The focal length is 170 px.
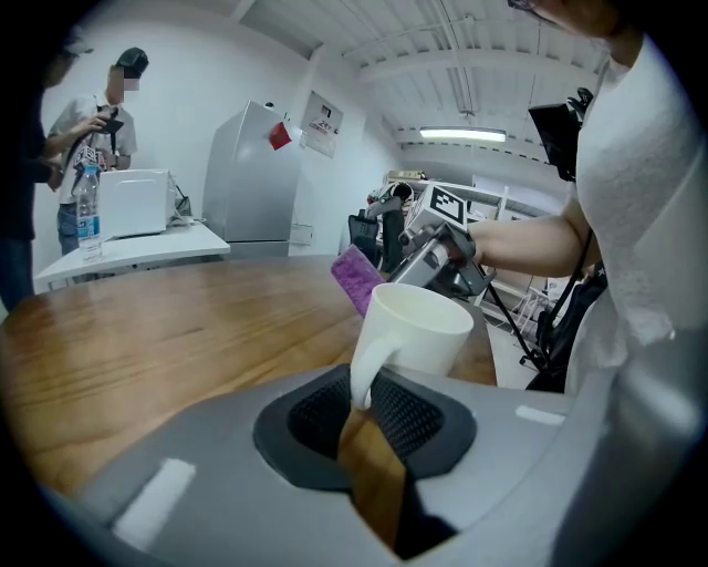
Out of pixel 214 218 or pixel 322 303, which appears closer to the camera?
pixel 322 303

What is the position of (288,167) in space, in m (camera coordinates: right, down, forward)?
(-0.505, -0.837, 1.026)

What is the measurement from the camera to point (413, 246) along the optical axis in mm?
250

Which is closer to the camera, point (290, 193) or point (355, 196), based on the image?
point (290, 193)

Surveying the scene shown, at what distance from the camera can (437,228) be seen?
0.685 ft

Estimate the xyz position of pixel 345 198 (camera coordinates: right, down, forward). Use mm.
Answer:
(-163, -1165, 2175)

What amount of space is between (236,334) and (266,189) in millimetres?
1143

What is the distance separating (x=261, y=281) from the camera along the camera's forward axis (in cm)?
33.1

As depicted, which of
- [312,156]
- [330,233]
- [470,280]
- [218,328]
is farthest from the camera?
[330,233]

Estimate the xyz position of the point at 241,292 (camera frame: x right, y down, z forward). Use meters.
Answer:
(-0.213, 0.019, 0.271)

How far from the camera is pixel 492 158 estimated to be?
2.21m

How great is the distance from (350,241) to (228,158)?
6.330ft

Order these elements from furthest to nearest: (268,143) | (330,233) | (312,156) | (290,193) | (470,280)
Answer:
(330,233), (312,156), (290,193), (268,143), (470,280)

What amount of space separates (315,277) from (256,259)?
20.3cm

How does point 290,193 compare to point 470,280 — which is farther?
point 290,193

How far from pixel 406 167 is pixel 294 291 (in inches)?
157.65

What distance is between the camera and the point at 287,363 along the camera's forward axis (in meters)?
0.17

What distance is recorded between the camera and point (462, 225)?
8.07 inches

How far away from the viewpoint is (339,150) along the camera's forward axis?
68.75 inches

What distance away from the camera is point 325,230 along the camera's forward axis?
2.08 metres

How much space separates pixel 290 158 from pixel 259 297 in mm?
1220

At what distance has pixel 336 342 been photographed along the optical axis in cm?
21.9

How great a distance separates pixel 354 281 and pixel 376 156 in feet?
10.03
